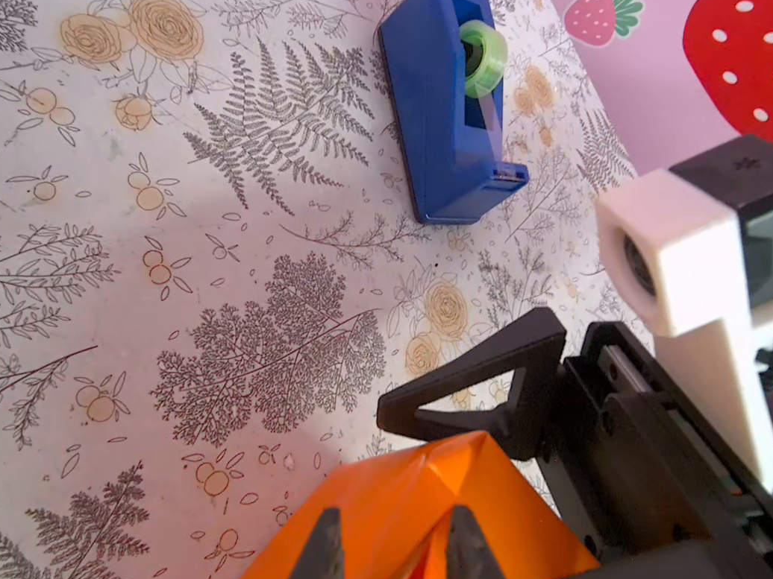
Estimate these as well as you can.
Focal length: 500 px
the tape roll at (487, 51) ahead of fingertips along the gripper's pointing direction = 29.3 cm
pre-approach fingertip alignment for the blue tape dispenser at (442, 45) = 3.3 cm right and 5.0 cm up
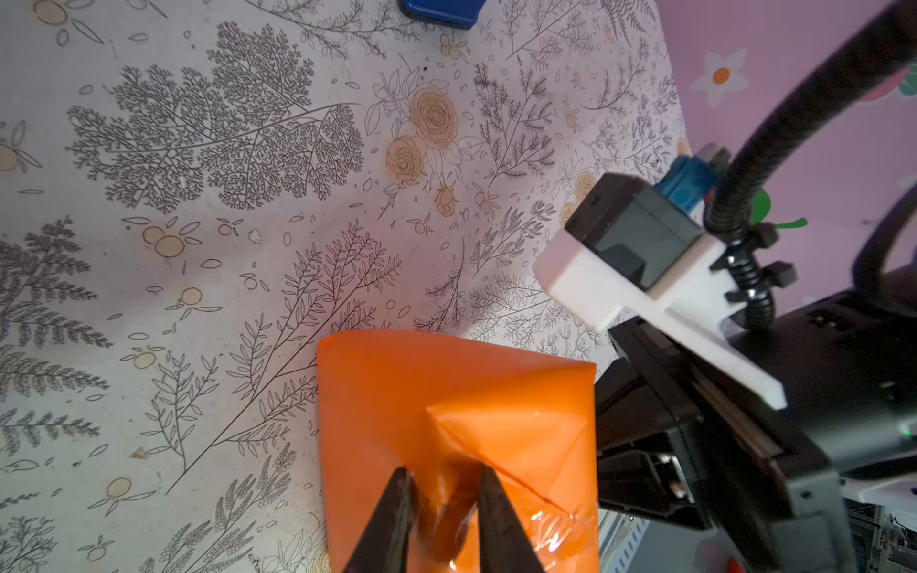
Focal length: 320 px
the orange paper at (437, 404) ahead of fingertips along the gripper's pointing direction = 0.8 cm
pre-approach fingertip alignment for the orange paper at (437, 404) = 0.1 cm left and 2.2 cm up
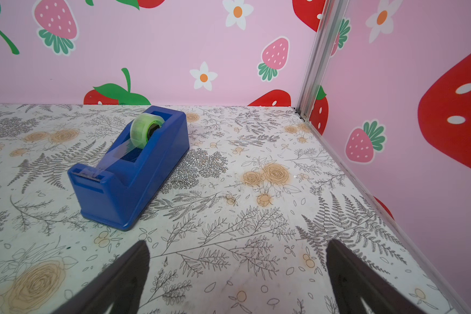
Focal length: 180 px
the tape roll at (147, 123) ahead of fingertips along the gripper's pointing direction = 15.2 cm
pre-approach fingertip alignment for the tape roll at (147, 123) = 10.8 cm left and 1.2 cm up
